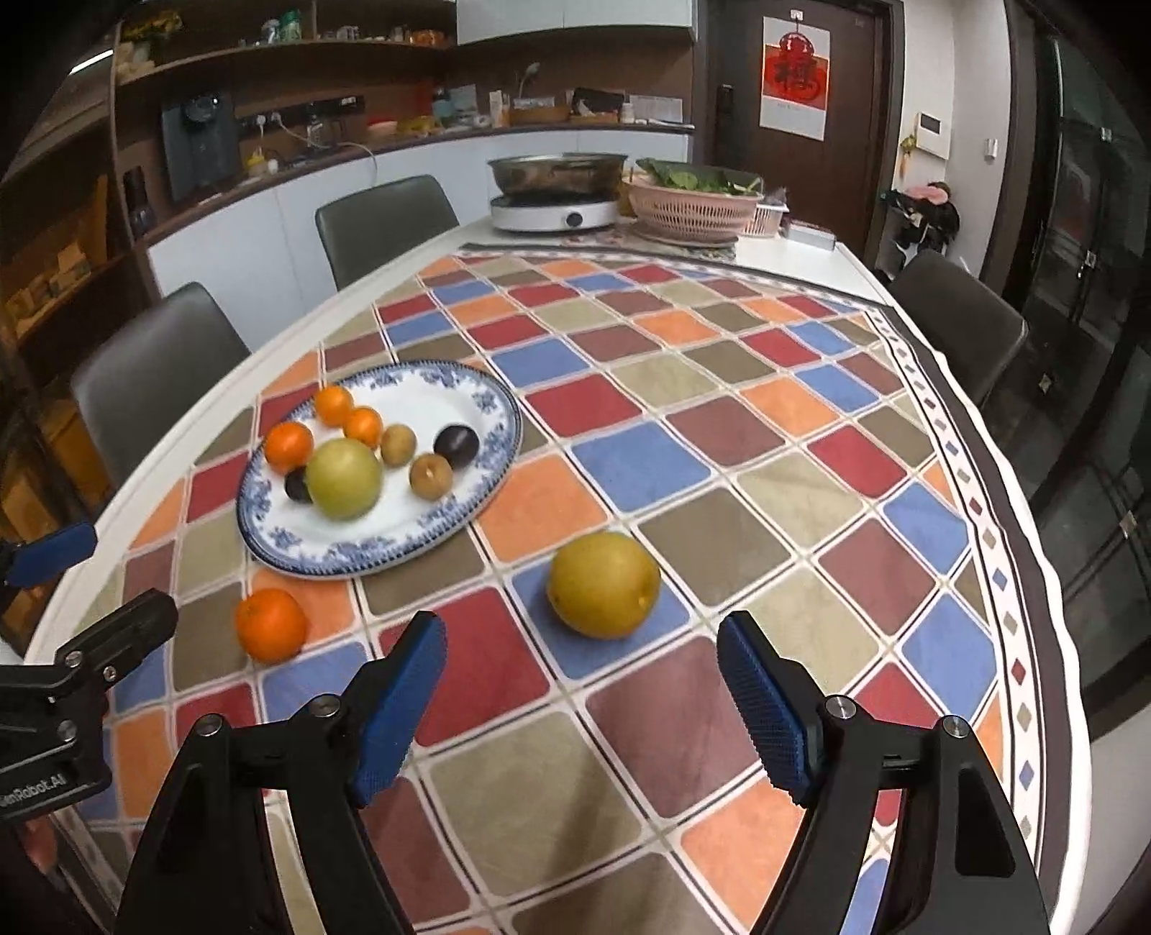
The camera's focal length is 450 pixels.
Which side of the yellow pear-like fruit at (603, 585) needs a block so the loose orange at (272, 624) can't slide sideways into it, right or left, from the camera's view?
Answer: left
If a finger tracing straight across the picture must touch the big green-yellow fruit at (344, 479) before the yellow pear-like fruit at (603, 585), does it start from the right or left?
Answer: left
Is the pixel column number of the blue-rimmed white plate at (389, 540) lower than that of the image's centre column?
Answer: yes
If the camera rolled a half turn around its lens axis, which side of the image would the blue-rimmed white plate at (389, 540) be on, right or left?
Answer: right
